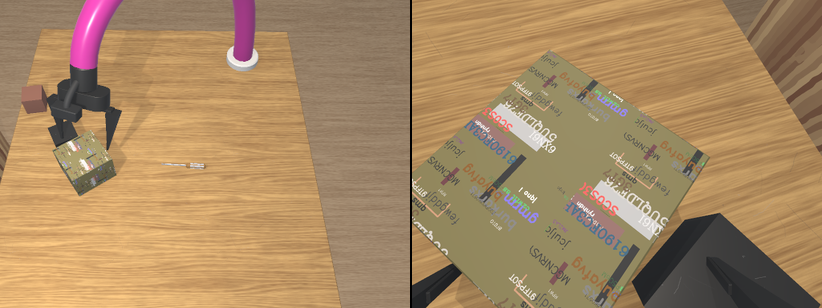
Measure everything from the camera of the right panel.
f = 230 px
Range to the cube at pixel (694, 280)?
about 10 cm
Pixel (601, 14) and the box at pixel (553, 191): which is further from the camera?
pixel (601, 14)
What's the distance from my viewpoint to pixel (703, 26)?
about 23 cm
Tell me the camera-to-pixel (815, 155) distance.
about 18 cm
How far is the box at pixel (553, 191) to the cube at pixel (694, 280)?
about 7 cm
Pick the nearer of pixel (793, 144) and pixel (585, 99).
pixel (585, 99)
